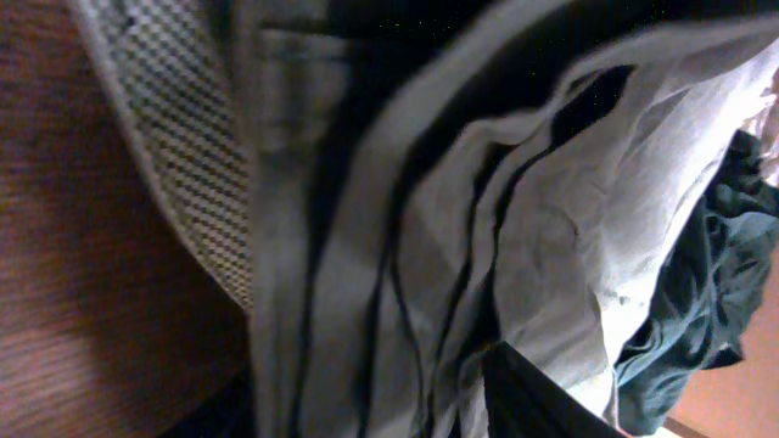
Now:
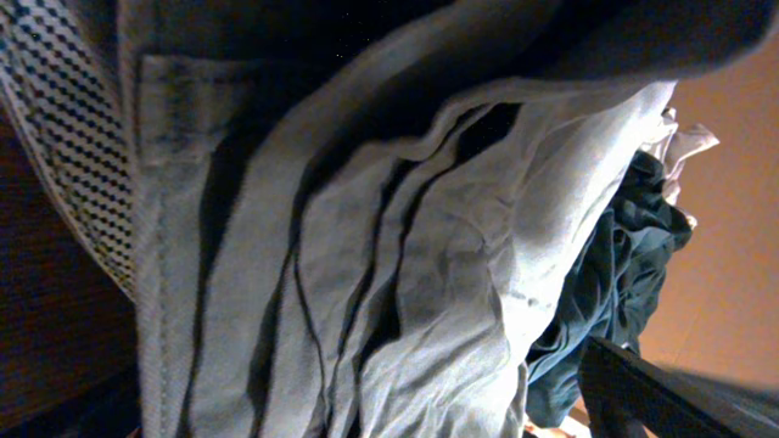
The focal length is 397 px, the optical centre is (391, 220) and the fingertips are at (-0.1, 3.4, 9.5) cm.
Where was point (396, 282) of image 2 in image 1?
[492, 279]
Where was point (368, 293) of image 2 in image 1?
[465, 292]
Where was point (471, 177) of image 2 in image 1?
[568, 160]
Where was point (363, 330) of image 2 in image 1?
[459, 332]
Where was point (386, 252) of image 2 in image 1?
[481, 246]
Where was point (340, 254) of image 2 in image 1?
[436, 249]
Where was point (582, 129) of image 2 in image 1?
[683, 103]
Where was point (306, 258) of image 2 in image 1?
[404, 253]
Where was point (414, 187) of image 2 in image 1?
[507, 175]
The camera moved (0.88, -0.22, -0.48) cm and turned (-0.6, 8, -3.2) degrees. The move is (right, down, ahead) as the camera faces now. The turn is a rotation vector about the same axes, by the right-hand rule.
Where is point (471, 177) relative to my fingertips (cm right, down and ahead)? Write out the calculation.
Same point in image 1: (568, 160)
Lens distortion: small
Corrected for the turn = (568, 160) rotated by (0.6, -8, 3.2) degrees = (508, 167)
Disparity in x = 508 - 471 = 37 px
Pixels from centre = 508 - 391 = 117 px
Depth = (focal length * move right - pixels from centre * move ahead) / disparity = (397 * 0.88 - 117 * (-0.48)) / 37 = (349.36 - (-56.16)) / 37 = 405.52 / 37 = 11.0 cm
Right of the camera = (x - centre x) * depth / focal length = (471 - 391) * 11.0 / 397 = 2.2 cm
Down from the camera = (y - centre y) * depth / focal length = (177 - 220) * 11.0 / 397 = -1.2 cm
From the fingertips = (right, down, depth) - fingertips = (2.2, -1.2, 11.0) - (-0.1, 3.4, 9.5) = (2.3, -4.6, 1.5) cm
Would the fingertips close on that exact spot? no
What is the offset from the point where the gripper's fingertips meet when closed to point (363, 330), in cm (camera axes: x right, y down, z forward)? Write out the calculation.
Same point in image 1: (459, 332)
Lens distortion: small
Corrected for the turn = (459, 332) rotated by (0.6, -8, 3.2) degrees = (397, 328)
Disparity in x = 397 - 363 = 34 px
Pixels from centre = 397 - 391 = 6 px
Depth = (focal length * move right - pixels from centre * move ahead) / disparity = (397 * 0.88 - 6 * (-0.48)) / 34 = (349.36 - (-2.88)) / 34 = 352.24 / 34 = 10.4 cm
Right of the camera = (x - centre x) * depth / focal length = (363 - 391) * 10.4 / 397 = -0.7 cm
Down from the camera = (y - centre y) * depth / focal length = (330 - 220) * 10.4 / 397 = 2.9 cm
From the fingertips = (right, down, depth) - fingertips = (-0.7, 2.9, 10.4) - (-0.1, 3.4, 9.5) = (-0.6, -0.5, 0.9) cm
Would the fingertips close on that exact spot? maybe
